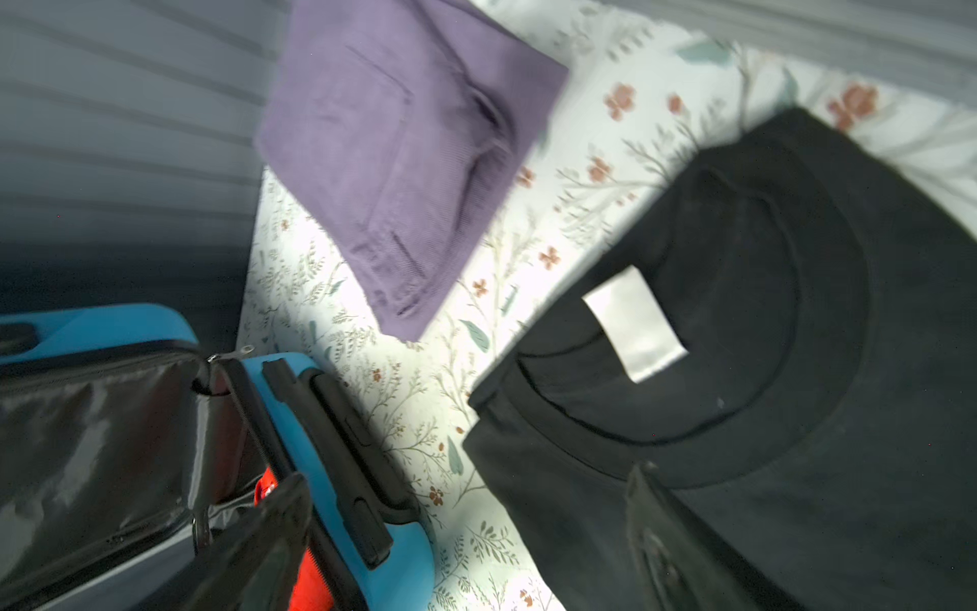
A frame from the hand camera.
Should the gripper head right in the camera's view if it wants to get sideways closer to the white neck tag at column 622, row 302?
=> yes
To slide the cloth at column 809, row 421 to the horizontal centre of the photo, which way should it move, right or left?
=> left
